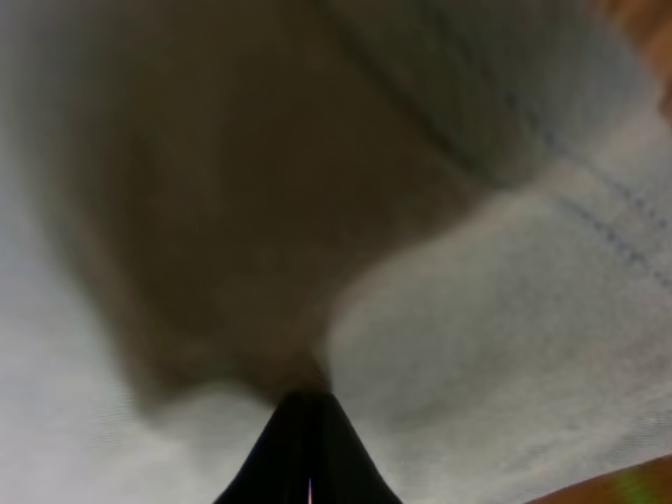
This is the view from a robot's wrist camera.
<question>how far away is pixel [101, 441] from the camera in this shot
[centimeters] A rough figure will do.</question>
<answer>Roughly 10 centimeters</answer>
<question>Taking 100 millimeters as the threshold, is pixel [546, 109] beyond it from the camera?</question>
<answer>No</answer>
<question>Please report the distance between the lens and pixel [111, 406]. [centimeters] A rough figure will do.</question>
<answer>Roughly 10 centimeters</answer>
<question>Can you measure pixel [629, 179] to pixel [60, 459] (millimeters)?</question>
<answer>Roughly 134 millimeters</answer>
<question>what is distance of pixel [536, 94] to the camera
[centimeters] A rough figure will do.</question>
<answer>Roughly 6 centimeters</answer>
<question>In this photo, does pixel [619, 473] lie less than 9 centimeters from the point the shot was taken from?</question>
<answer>No</answer>
